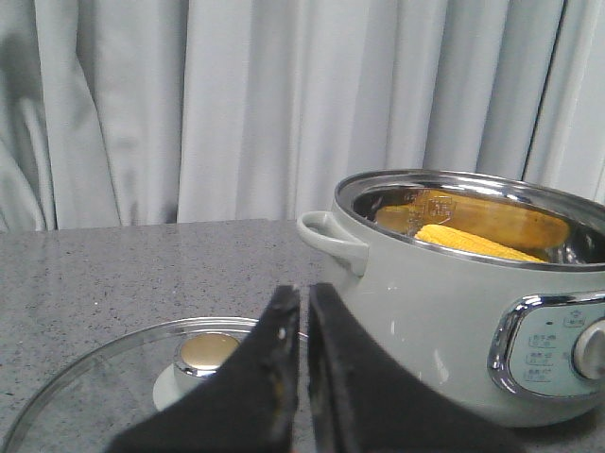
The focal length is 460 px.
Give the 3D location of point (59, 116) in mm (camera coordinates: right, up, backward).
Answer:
(-298, 111, -574)

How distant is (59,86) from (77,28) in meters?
0.074

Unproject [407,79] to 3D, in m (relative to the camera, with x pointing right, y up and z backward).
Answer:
(0.158, 0.193, -0.703)

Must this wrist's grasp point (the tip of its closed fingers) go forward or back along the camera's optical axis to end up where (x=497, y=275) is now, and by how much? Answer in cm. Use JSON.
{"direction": "forward", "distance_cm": 16.7}

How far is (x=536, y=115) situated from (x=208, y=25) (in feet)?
2.027

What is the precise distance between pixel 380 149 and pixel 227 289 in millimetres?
354

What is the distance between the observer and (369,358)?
7.7 centimetres

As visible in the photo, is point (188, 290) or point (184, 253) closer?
point (188, 290)

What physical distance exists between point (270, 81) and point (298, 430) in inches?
18.85

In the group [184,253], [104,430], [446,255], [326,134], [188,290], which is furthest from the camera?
[326,134]

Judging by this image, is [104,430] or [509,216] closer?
[104,430]

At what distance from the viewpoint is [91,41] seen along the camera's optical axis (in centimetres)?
58.8

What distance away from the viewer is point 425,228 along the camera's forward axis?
476 mm

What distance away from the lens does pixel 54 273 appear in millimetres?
510

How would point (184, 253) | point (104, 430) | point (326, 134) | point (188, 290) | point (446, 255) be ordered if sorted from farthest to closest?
point (326, 134) → point (184, 253) → point (188, 290) → point (104, 430) → point (446, 255)

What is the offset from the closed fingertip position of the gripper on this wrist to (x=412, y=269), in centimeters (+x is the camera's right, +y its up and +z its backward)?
(7.2, -0.7, -18.8)

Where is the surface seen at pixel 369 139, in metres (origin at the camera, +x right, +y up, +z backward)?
(0.101, 0.105, -0.714)

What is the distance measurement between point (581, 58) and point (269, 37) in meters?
0.574

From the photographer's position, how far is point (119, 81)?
0.606 metres

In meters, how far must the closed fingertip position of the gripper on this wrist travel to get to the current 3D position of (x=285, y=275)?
0.437

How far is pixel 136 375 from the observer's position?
1.206 ft

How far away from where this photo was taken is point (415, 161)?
749mm

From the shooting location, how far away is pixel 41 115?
0.602 m

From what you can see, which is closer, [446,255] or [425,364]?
[446,255]

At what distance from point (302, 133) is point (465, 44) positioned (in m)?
0.291

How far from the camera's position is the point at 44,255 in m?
0.546

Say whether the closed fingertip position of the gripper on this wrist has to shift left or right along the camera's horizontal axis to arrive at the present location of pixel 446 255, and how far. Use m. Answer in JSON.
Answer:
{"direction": "right", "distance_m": 0.090}
